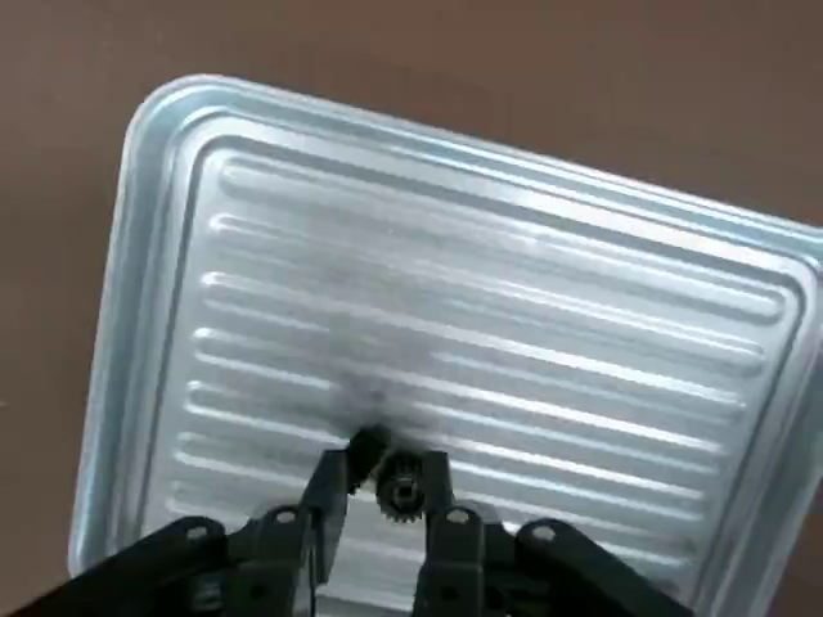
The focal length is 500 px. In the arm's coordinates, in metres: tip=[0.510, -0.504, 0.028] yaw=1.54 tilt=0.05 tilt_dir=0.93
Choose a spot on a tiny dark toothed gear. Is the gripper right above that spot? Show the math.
Tiny dark toothed gear: pixel (399, 489)
Spot straight below the gripper: (389, 442)
Offset right in the picture: about 0.003 m
Offset up in the picture: about -0.014 m
Picture right, in the arm's axes = (cos(yaw), sin(yaw)) = (cos(1.54), sin(1.54)) = (0.031, 1.000)
Picture up, in the arm's axes = (-sin(yaw), cos(yaw)) = (-1.000, 0.031)
Move = offset right * picture right + offset up * picture up = 0.003 * (0.031, 1.000) + (-0.014) * (-1.000, 0.031) = (0.014, 0.003) m
Target = tip + move = (0.510, -0.504) + (0.014, 0.003) = (0.524, -0.501) m
Distance to move = sqrt(0.014^2 + 0.003^2) = 0.014 m
Lined up (within 0.02 m)? 0.014 < 0.02, so yes
